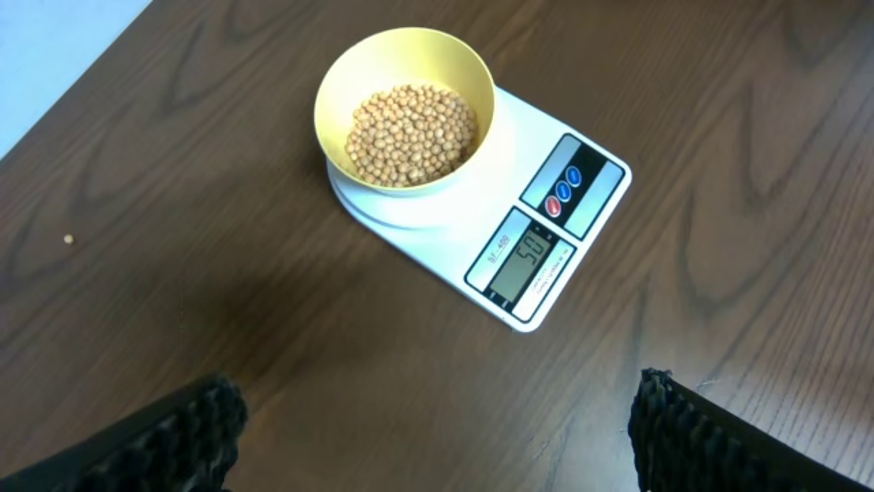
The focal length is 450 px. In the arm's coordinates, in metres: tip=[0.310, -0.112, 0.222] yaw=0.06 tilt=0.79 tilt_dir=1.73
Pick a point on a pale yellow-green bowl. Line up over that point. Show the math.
Pale yellow-green bowl: at (411, 55)
Spot straight below the gripper: (469, 399)
Error right in the image ≈ -0.036 m
Error up in the image ≈ 0.233 m
Image right, in the arm's axes = (cos(yaw), sin(yaw)) = (cos(0.06), sin(0.06)) = (0.998, 0.060)
Image up, in the arm's axes = (-sin(yaw), cos(yaw)) = (-0.060, 0.998)
Move = error right × image right + error up × image up = -0.036 × (0.998, 0.060) + 0.233 × (-0.060, 0.998) = (-0.050, 0.230) m
Goal = tip + move = (0.310, -0.112) + (-0.050, 0.230) = (0.260, 0.118) m
Length of the move = √((-0.050)² + 0.230²) = 0.235 m
Lined up to begin with (within 0.02 m)? 0.235 ≥ 0.02, so no
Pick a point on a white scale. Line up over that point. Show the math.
White scale: at (499, 231)
Spot straight below the gripper: (469, 399)
Error right in the image ≈ 0.023 m
Error up in the image ≈ 0.115 m
Image right, in the arm's axes = (cos(yaw), sin(yaw)) = (cos(0.06), sin(0.06)) = (0.998, 0.060)
Image up, in the arm's axes = (-sin(yaw), cos(yaw)) = (-0.060, 0.998)
Move = error right × image right + error up × image up = 0.023 × (0.998, 0.060) + 0.115 × (-0.060, 0.998) = (0.016, 0.116) m
Goal = tip + move = (0.310, -0.112) + (0.016, 0.116) = (0.326, 0.004) m
Length of the move = √(0.016² + 0.116²) = 0.117 m
Lined up to begin with (within 0.02 m)? 0.117 ≥ 0.02, so no
